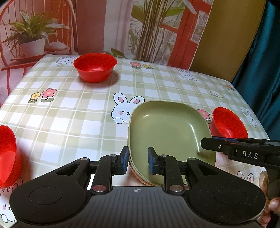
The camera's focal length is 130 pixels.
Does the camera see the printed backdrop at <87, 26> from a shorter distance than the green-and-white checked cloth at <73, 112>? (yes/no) No.
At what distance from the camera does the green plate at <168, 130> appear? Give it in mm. 219
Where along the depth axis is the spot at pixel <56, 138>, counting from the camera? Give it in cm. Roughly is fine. 21
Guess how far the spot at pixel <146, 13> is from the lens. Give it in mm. 367
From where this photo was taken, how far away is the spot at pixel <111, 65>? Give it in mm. 348
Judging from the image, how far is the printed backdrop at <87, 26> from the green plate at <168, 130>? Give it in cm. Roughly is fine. 47
